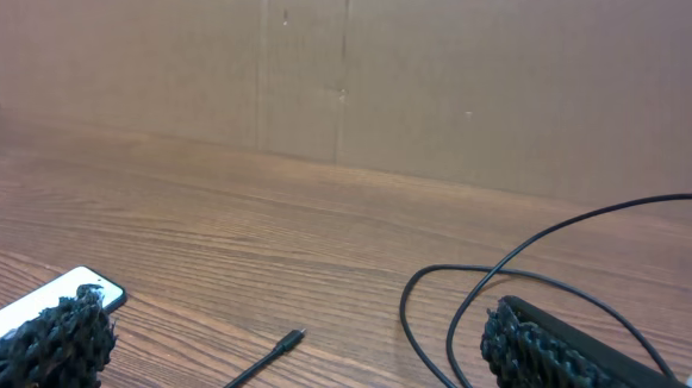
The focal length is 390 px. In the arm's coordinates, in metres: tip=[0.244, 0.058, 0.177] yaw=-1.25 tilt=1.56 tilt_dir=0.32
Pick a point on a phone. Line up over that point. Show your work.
Phone: pixel (7, 318)
Spot straight below the gripper: below the image
Error right in the image ~ -0.255 m
Error up in the image ~ 0.173 m
Image right, in the arm's axes = (cos(yaw), sin(yaw)) = (cos(-1.25), sin(-1.25)) = (0.315, -0.949)
Image up, in the arm's axes = (-sin(yaw), cos(yaw)) = (0.949, 0.315)
Move = error right * image right + error up * image up = -0.255 * (0.315, -0.949) + 0.173 * (0.949, 0.315) = (0.084, 0.296) m
Target = tip + move = (0.244, 0.058) + (0.084, 0.296) = (0.328, 0.354) m
Length of the move = sqrt(0.084**2 + 0.296**2) = 0.308 m
Lined up before moving (within 0.02 m)? 0.308 >= 0.02, so no
